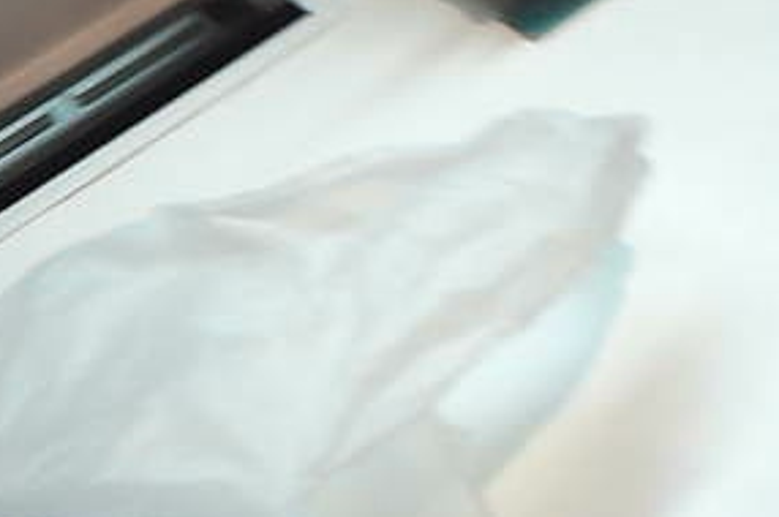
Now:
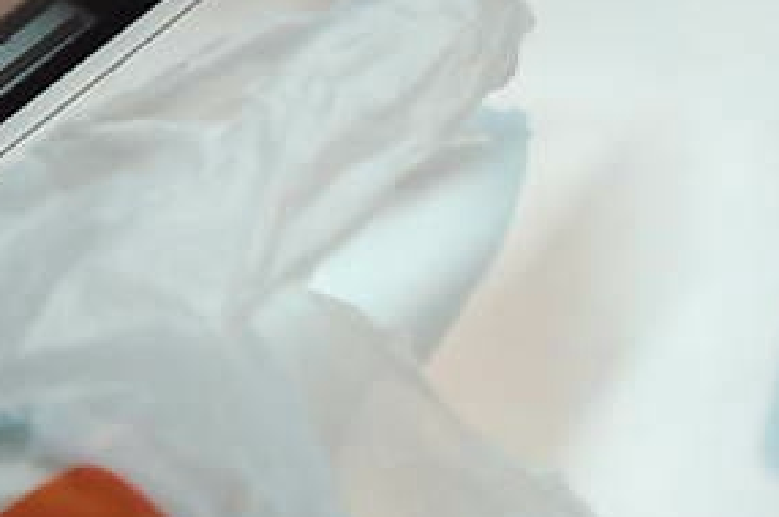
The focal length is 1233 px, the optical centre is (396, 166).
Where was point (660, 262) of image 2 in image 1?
[752, 325]
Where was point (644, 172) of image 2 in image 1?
[742, 239]
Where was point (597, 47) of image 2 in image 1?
[706, 115]
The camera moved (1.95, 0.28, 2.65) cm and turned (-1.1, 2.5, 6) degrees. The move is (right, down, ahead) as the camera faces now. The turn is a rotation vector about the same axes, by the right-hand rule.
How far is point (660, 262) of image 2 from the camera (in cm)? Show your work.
Match in image 1: (752, 325)
Lens distortion: small
Without the rotation = (752, 325) rotated by (1.1, -2.5, -6) degrees = (707, 265)
Shift in x = 707 − 660 = 47 px
Pixels from centre = 707 − 396 = 311 px
Depth = (focal length × move right − pixels from centre × move ahead) ÷ shift = (1233 × 1.95 − 311 × 2.65) ÷ 47 = (2404.35 − 824.15) ÷ 47 = 1580.2 ÷ 47 = 33.6 cm
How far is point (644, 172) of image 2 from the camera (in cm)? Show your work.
Match in image 1: (742, 239)
Lens distortion: small
Without the rotation = (742, 239) rotated by (1.1, -2.5, -6) degrees = (689, 181)
Shift in x = 689 − 644 = 45 px
Pixels from centre = 689 − 396 = 293 px
Depth = (focal length × move right − pixels from centre × move ahead) ÷ shift = (1233 × 1.95 − 293 × 2.65) ÷ 45 = (2404.35 − 776.45) ÷ 45 = 1627.9 ÷ 45 = 36.2 cm
